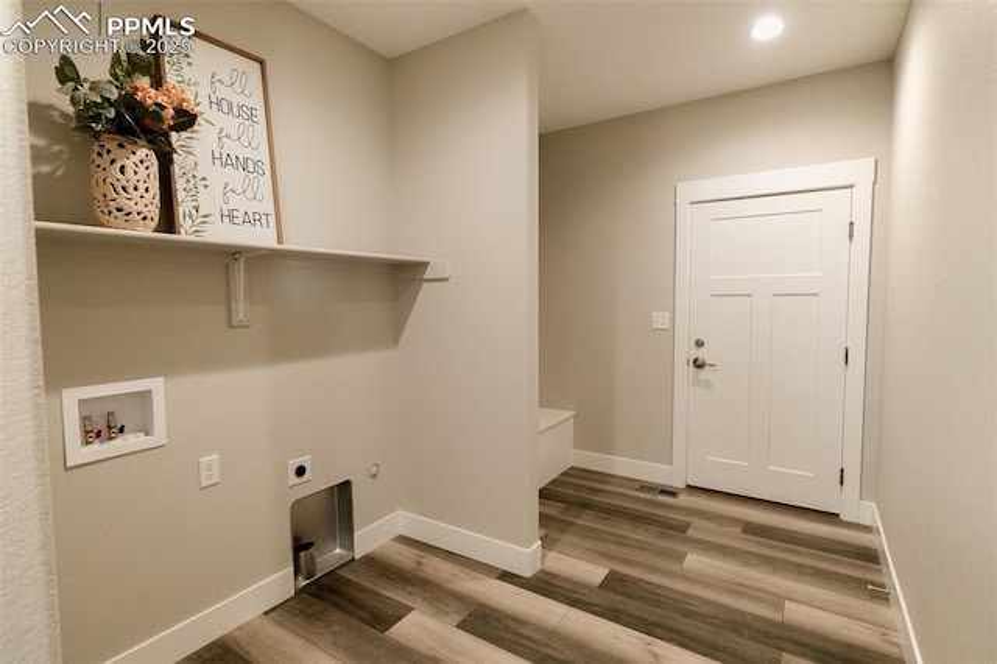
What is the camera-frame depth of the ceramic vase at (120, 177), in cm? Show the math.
Edge pixels: (124, 137), (124, 230)
Real size parallel to the image plane ≈ 28.1 cm
Size in the image = 230 - 137 = 93 px
Focal length ≈ 470 px
Depth = focal length · real size / size in the image = 470 · 28.1 / 93 = 142.0 cm
